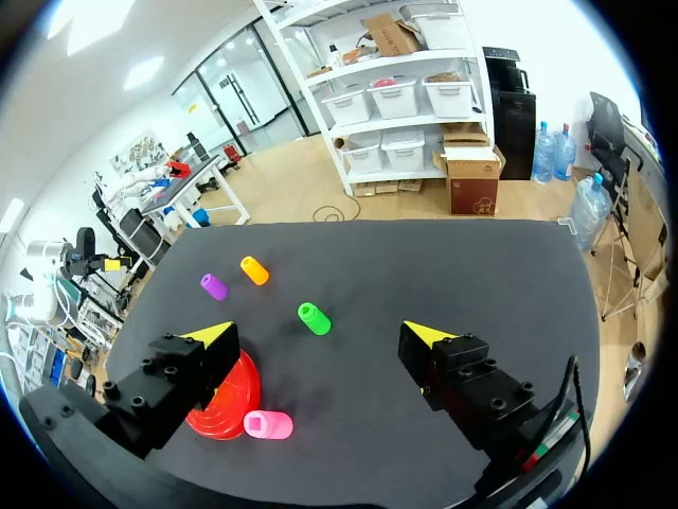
Checking: how far is the spot at (466, 129) from my camera right now?
a: 0.312 m b: 0.486 m c: 1.173 m d: 0.755 m
c
Work out how far the spot at (464, 164) is from the camera's viewpoint.
a: 2.110 m b: 1.057 m
b
Straight-line distance, the spot at (464, 164) to the spot at (453, 185)?
a: 0.085 m b: 0.287 m c: 0.157 m d: 0.527 m
c
